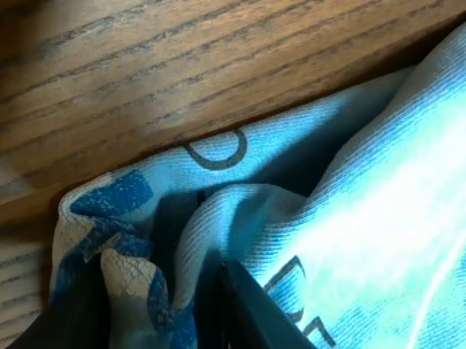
how far to strafe and how far to raise or lower to aim at the cloth at 384,199
1. 2 inches to the left / 0 inches up
2. 2 inches to the right / 0 inches up
2
